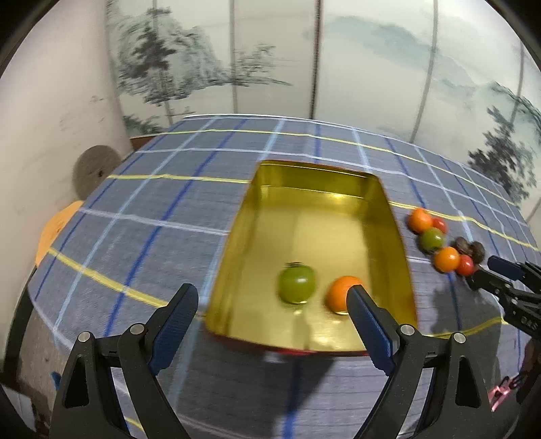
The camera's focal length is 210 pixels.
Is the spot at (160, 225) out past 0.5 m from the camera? no
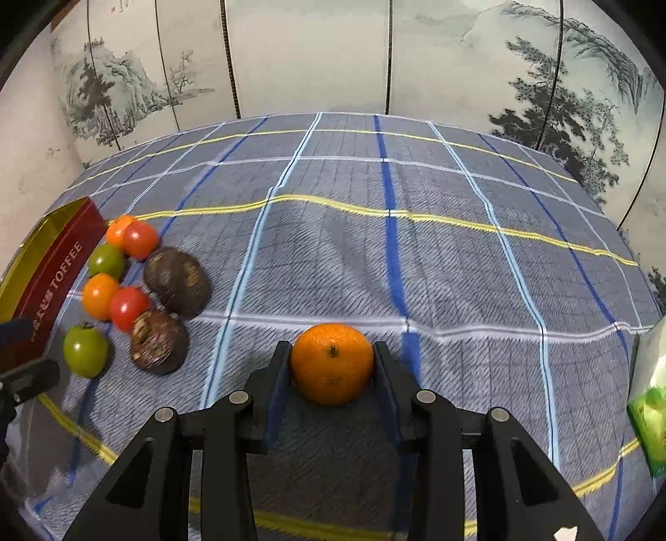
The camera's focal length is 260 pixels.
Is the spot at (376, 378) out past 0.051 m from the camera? yes
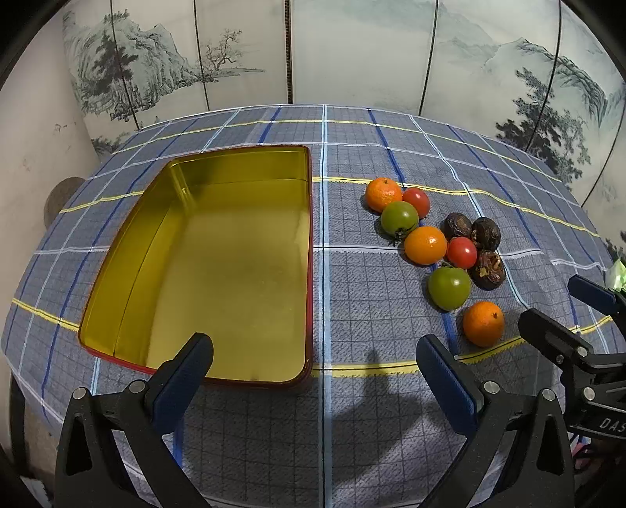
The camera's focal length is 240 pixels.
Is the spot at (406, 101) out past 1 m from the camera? no
